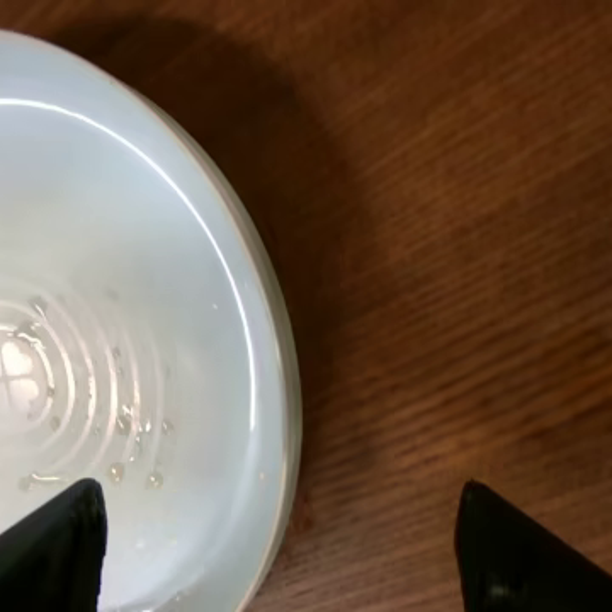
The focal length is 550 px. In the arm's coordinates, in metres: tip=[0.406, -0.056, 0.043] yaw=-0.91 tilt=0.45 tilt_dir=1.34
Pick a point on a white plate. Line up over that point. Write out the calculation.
White plate: at (16, 311)
Going straight down, the gripper lands at: (341, 418)
Offset right in the image ≈ -0.100 m
Offset up in the image ≈ 0.026 m
Image right, in the arm's axes = (cos(yaw), sin(yaw)) = (cos(-0.91), sin(-0.91)) = (0.614, -0.790)
Image up, in the arm's axes = (-sin(yaw), cos(yaw)) = (0.790, 0.614)
Move = offset right * image right + offset up * image up = -0.100 * (0.614, -0.790) + 0.026 * (0.790, 0.614) = (-0.041, 0.095) m
Target = tip + move = (0.406, -0.056) + (-0.041, 0.095) = (0.365, 0.039) m
Length of the move = sqrt((-0.041)^2 + 0.095^2) = 0.103 m
Lined up before the move (within 0.02 m)? 0.103 >= 0.02, so no
